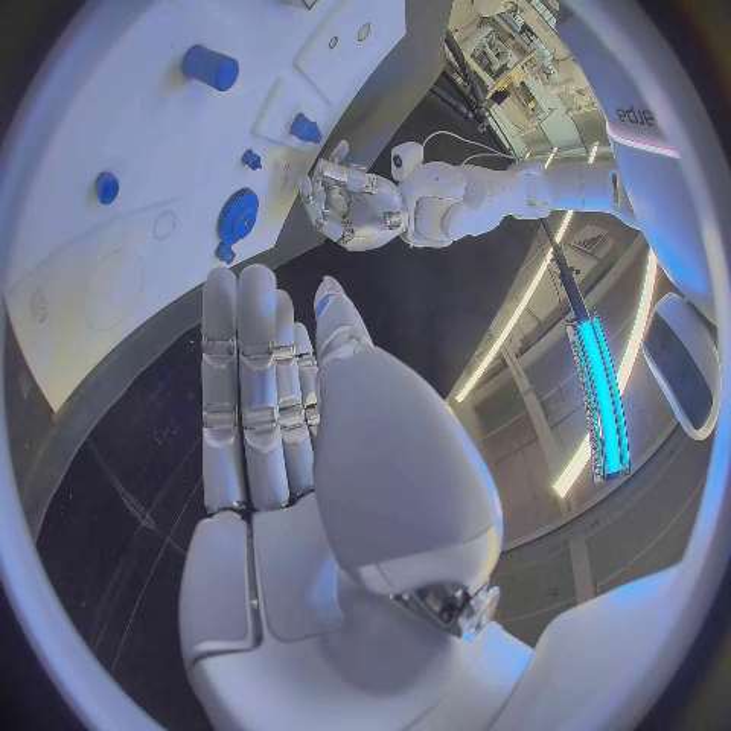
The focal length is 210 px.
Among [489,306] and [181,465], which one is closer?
[181,465]

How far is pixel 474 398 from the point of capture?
2.635 meters

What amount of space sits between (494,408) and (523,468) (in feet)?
2.444

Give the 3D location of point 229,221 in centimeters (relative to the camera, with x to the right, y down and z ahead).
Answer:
(-15.0, -13.3, 18.9)

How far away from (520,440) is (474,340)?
154.1 cm

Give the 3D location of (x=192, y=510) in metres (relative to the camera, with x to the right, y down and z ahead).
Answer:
(-0.546, 0.387, 0.479)

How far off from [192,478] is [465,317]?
56.77 inches

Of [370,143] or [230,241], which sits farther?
[370,143]

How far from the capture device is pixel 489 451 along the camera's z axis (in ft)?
6.953

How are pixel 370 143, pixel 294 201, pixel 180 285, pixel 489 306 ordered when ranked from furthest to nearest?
pixel 489 306 → pixel 370 143 → pixel 294 201 → pixel 180 285

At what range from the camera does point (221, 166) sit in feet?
0.449

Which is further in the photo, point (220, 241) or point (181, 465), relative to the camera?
point (181, 465)

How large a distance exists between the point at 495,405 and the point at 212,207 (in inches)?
115.04

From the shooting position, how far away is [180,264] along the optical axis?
166 millimetres

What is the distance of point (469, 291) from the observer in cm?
106.9

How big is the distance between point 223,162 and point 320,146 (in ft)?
0.646

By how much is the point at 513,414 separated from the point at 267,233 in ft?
8.945

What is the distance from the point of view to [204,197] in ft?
0.471

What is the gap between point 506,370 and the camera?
229.0cm

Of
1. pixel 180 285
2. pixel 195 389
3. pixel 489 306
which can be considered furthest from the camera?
pixel 489 306

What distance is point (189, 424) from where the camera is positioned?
584 mm

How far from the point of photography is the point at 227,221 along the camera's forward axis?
0.187 meters

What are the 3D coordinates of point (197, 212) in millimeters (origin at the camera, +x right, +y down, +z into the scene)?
(-162, -123, 147)
